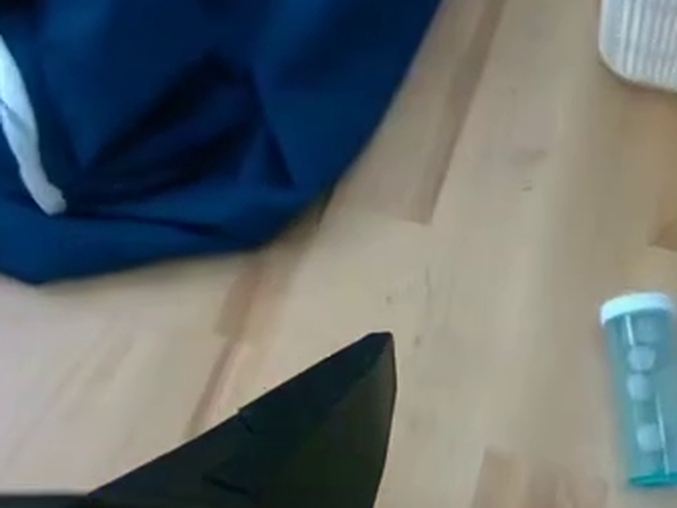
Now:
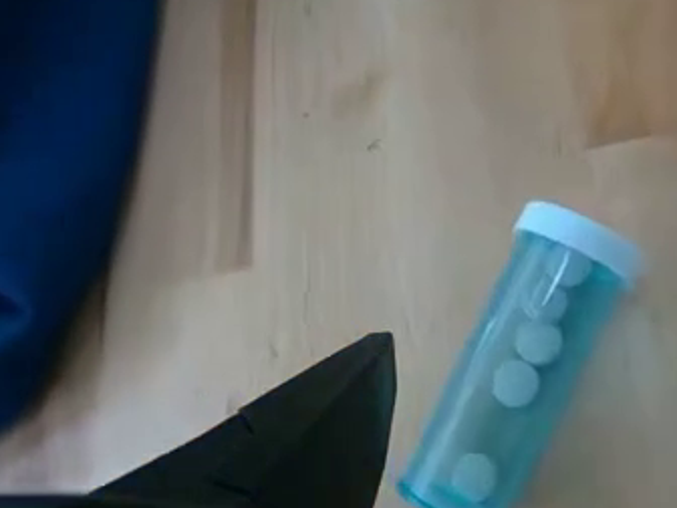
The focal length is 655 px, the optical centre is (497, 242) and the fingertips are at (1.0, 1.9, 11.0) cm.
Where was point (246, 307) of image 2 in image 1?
[416, 246]
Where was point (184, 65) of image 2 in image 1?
[423, 87]
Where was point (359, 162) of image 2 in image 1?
[516, 194]
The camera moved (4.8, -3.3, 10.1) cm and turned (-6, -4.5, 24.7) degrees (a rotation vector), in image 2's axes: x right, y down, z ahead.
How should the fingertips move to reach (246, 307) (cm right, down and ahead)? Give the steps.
Same point in image 1: (416, 246)
Lens distortion: small
With the camera's turn undone = (416, 246) rotated by (6, 4.5, -24.7) degrees = (461, 202)
Disparity in x = 461 - 246 = 215 px
Pixels from centre = 461 - 497 = -36 px
Depth = (focal length × move right - pixels from centre × move ahead) / disparity = (655 × 4.8 - (-36) × 10.1) / 215 = (3144 - (-363.6)) / 215 = 3507.6 / 215 = 16.3 cm
Right of the camera = (x - centre x) × depth / focal length = (246 - 497) × 16.3 / 655 = -6.2 cm
Down from the camera = (y - centre y) × depth / focal length = (307 - 242) × 16.3 / 655 = 1.6 cm
Offset = (right, down, depth) - fingertips = (-6.2, 1.6, 16.3) - (1.0, 1.9, 11.0) = (-7.2, -0.3, 5.3) cm
Between the fingers? no
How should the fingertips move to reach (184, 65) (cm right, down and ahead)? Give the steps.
Same point in image 1: (423, 87)
Lens distortion: small
With the camera's turn undone = (423, 87) rotated by (6, 4.5, -24.7) degrees = (398, 52)
Disparity in x = 398 - 184 = 214 px
Pixels from centre = 398 - 497 = -99 px
Depth = (focal length × move right - pixels from centre × move ahead) / disparity = (655 × 4.8 - (-99) × 10.1) / 214 = (3144 - (-999.9)) / 214 = 4143.9 / 214 = 19.4 cm
Right of the camera = (x - centre x) × depth / focal length = (184 - 497) × 19.4 / 655 = -9.3 cm
Down from the camera = (y - centre y) × depth / focal length = (65 - 242) × 19.4 / 655 = -5.2 cm
Offset = (right, down, depth) - fingertips = (-9.3, -5.2, 19.4) - (1.0, 1.9, 11.0) = (-10.3, -7.1, 8.4) cm
Between the fingers? no
